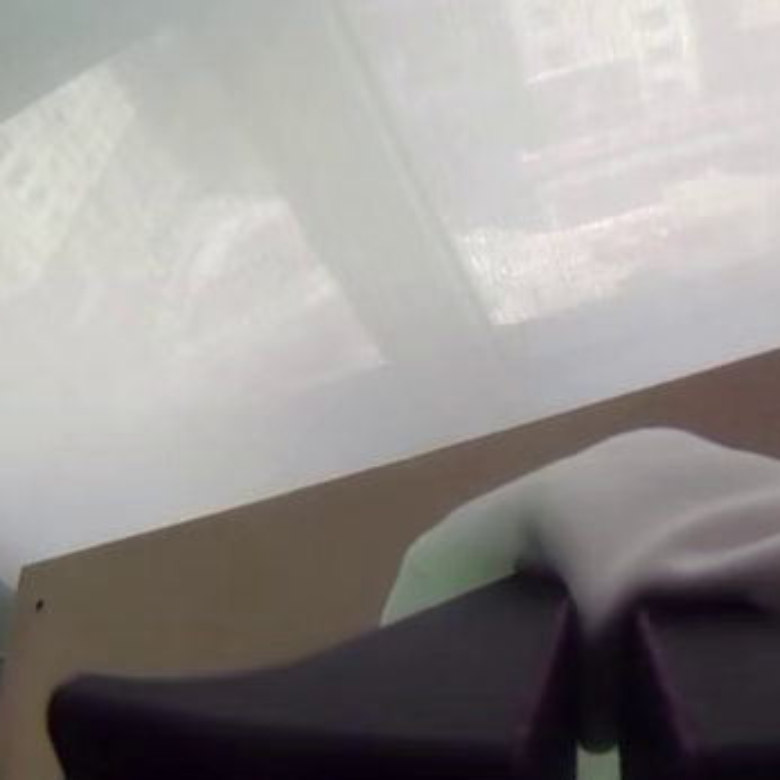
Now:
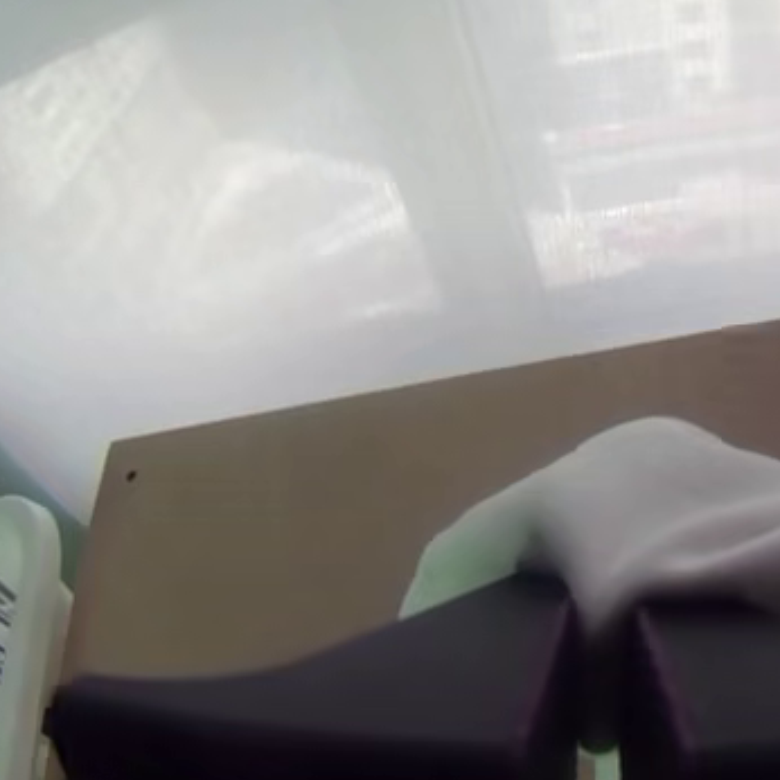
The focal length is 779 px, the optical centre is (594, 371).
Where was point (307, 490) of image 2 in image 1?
[197, 618]
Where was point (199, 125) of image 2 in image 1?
[88, 212]
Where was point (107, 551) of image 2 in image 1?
[25, 676]
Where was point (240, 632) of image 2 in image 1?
hidden
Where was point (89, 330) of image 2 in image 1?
[25, 431]
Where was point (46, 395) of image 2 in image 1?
out of view
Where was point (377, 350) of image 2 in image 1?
[316, 422]
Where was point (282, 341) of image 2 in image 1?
[217, 424]
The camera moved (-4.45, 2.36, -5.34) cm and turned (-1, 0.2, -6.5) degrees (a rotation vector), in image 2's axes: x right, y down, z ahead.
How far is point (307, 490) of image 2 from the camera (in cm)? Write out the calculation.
Same point in image 1: (197, 618)
Lens distortion: too large to triangulate
Estimated depth ≈ 33.2 cm
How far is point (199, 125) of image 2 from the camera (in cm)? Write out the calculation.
Same point in image 1: (88, 212)
Lens distortion: too large to triangulate
Estimated depth ≈ 48.2 cm
